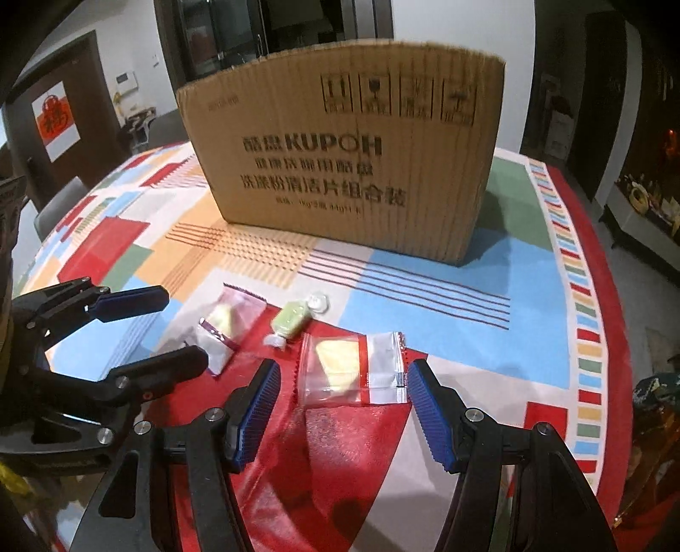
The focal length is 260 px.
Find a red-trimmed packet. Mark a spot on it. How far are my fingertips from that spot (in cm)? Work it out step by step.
Where the fingertips would meet: at (345, 364), depth ~ 12.9 cm
Red-trimmed packet: at (357, 370), depth ~ 13.8 cm
Forward = object depth - fingertip depth = 13.8 - 12.9 = 0.9 cm
Right of the fingertips ~ 0.6 cm
Down from the fingertips ~ 0.6 cm
Distance = sqrt(forward**2 + right**2 + down**2) = sqrt(0.9**2 + 0.6**2 + 0.6**2) = 1.2 cm
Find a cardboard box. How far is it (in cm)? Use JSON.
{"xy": [366, 142], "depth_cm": 13.3}
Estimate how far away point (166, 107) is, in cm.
128.9
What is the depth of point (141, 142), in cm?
137.0
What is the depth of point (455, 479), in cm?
10.2
